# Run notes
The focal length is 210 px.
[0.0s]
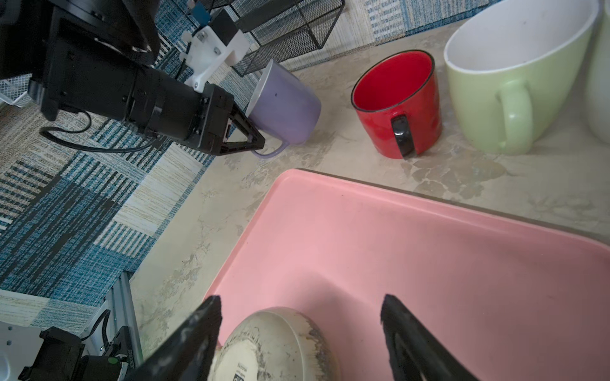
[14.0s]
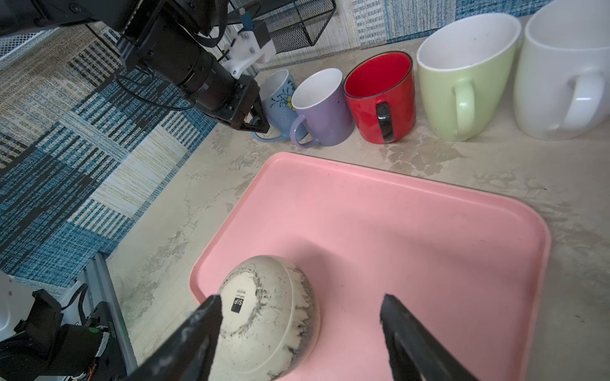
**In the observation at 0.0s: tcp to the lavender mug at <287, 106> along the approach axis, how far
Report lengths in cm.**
23.3 cm

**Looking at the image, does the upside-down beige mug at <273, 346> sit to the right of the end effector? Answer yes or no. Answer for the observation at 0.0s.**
No

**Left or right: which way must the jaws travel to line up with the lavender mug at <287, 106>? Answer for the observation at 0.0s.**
Left

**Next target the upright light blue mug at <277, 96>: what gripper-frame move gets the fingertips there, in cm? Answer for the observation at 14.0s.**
Left 3.4 cm / up 5.6 cm / forward 30.9 cm

